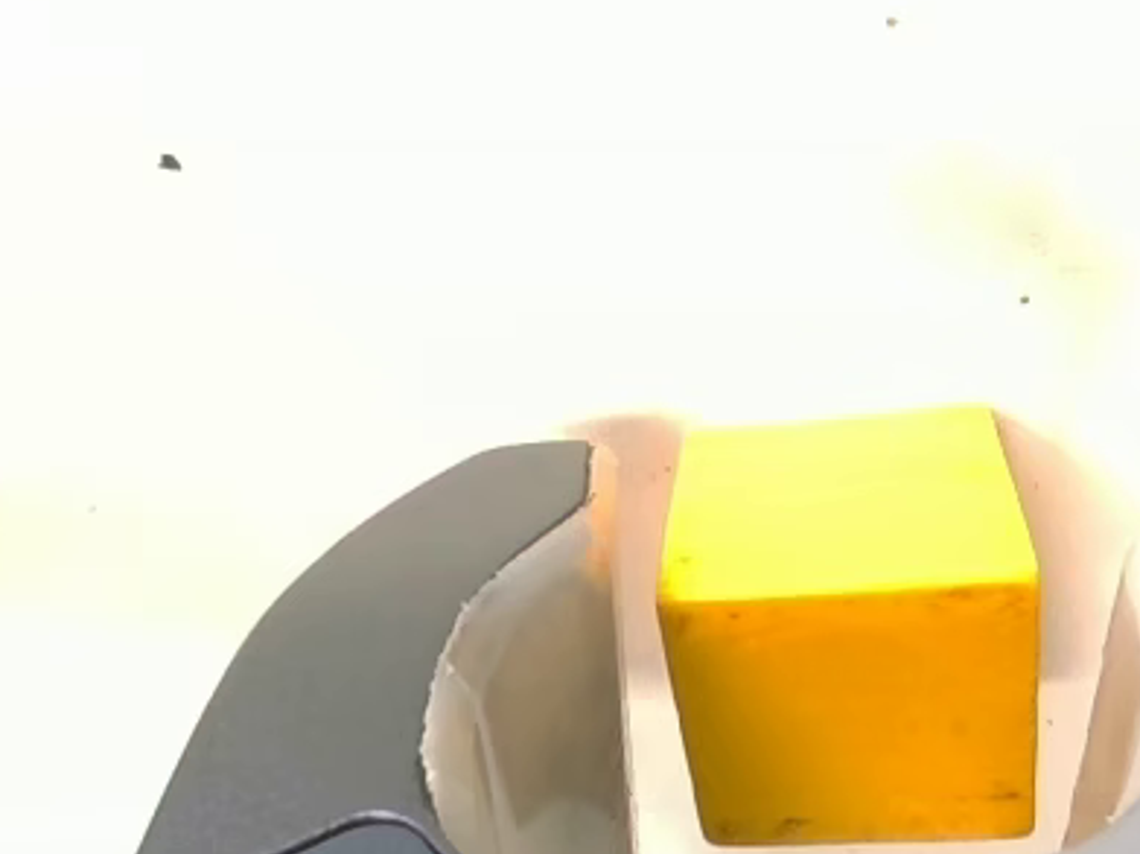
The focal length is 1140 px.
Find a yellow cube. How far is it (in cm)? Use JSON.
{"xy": [855, 674], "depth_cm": 11.8}
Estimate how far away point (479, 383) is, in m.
0.158
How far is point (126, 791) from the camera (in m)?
0.217
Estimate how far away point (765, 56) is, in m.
0.130
